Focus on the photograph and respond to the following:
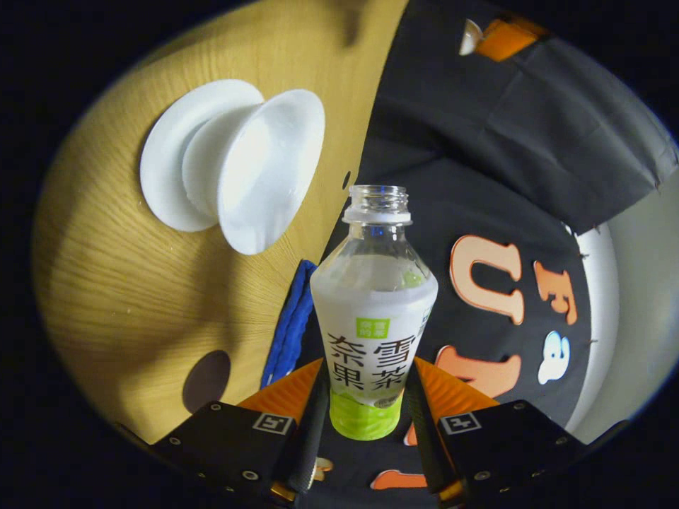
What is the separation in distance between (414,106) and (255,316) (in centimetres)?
90.6

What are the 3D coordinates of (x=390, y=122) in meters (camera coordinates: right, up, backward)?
(0.165, 0.543, -0.674)

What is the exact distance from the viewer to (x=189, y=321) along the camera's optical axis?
0.124m

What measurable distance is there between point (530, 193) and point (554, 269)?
16.96 inches

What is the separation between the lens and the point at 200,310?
0.136 meters

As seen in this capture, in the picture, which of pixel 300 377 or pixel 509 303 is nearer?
pixel 300 377

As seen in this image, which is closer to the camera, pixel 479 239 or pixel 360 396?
pixel 360 396

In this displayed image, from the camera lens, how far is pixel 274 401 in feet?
0.272

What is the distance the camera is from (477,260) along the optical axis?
2.045 ft

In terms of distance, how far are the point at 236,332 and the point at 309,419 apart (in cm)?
16.7

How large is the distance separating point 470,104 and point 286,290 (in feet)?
3.399

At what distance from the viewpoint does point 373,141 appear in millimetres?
751

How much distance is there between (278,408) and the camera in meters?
0.076

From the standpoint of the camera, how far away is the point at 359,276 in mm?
85

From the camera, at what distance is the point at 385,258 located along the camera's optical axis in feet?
0.287

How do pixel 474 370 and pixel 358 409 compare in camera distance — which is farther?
pixel 474 370

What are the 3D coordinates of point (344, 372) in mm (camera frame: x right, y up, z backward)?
(1, -68, -101)

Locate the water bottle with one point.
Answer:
(373,318)
